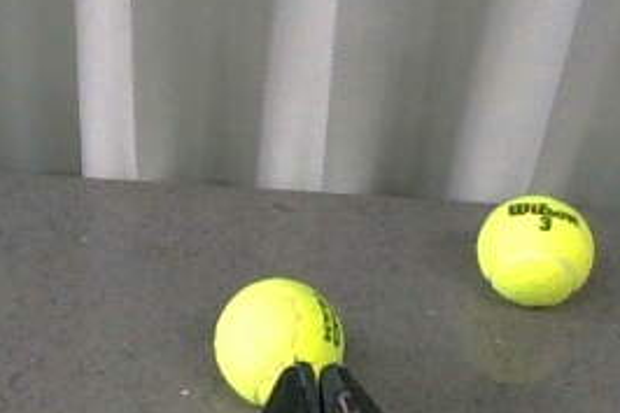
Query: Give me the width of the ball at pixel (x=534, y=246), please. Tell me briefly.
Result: 2.6 inches or so.
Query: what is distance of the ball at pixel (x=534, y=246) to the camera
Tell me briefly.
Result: Looks like 21.7 inches.
